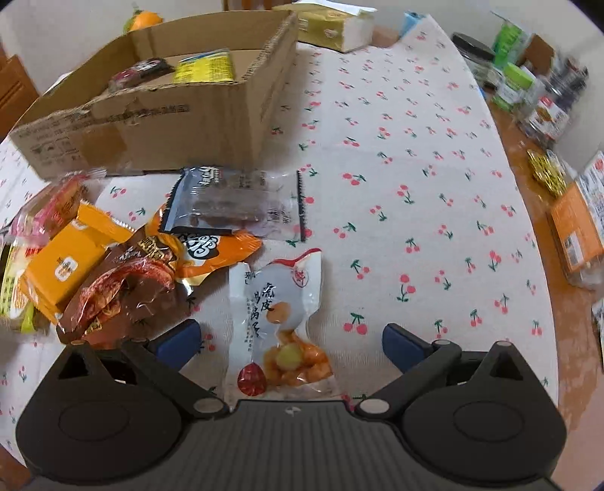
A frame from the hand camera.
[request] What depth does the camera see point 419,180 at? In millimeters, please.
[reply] Approximately 207 mm.
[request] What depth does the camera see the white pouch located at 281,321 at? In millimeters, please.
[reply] Approximately 145 mm.
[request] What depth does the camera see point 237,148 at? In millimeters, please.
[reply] Approximately 176 mm.
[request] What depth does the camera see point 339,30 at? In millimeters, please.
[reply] Approximately 289 mm.
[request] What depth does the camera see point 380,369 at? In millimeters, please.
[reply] Approximately 142 mm.
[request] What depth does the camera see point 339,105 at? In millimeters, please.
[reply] Approximately 251 mm.
